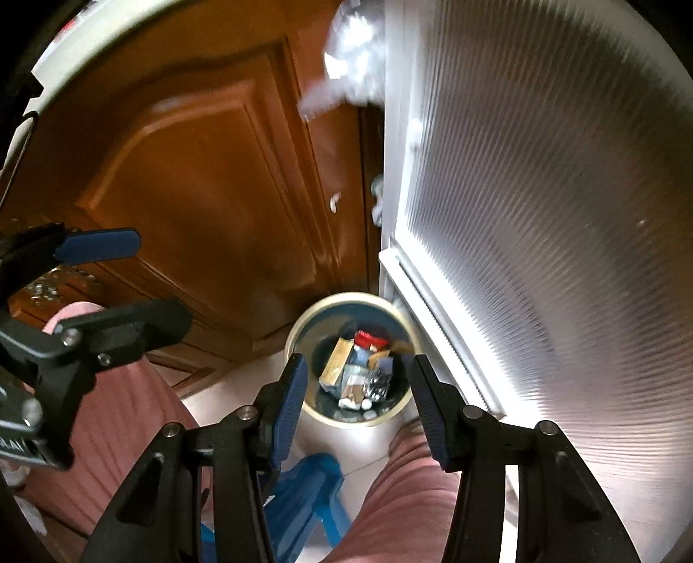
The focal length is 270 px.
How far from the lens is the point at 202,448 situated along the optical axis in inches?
2.51

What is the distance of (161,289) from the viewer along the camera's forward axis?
0.243 meters

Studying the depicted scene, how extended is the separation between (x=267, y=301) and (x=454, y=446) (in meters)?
0.381

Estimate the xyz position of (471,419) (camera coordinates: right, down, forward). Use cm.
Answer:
(3.6, 3.7, 6.9)

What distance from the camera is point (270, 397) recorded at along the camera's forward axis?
87 mm

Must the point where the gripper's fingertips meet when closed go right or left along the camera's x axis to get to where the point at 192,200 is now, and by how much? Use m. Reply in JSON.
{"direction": "left", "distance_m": 0.139}

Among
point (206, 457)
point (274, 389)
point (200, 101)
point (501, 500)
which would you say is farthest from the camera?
point (200, 101)

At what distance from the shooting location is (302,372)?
112mm

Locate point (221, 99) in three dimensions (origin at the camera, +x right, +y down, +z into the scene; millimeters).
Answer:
(-91, -137, 130)

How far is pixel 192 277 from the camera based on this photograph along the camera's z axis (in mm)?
265

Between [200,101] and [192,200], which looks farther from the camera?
[192,200]

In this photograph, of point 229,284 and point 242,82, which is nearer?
point 242,82

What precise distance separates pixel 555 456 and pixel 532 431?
0.55 inches

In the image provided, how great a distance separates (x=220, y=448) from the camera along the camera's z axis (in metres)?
0.061

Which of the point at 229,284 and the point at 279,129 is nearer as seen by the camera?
the point at 279,129

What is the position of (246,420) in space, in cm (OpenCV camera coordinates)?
(-3.4, 3.9, 7.3)

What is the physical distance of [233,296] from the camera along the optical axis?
34.1 centimetres

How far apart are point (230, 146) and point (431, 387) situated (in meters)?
0.210

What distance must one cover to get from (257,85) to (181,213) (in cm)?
12.6

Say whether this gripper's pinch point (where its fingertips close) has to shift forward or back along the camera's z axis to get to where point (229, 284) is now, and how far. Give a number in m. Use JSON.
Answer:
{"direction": "forward", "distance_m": 0.187}

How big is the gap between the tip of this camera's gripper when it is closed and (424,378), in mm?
43

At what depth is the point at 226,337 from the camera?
1.393ft

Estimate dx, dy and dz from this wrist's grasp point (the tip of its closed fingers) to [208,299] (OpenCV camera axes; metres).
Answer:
(-0.192, -0.034, 0.184)

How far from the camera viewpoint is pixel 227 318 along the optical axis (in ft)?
1.244

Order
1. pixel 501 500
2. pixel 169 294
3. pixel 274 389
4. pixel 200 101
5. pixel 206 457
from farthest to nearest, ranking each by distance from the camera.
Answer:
pixel 169 294 > pixel 200 101 > pixel 274 389 > pixel 206 457 > pixel 501 500

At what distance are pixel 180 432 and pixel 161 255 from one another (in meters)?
0.215

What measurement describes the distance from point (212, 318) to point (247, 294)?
67mm
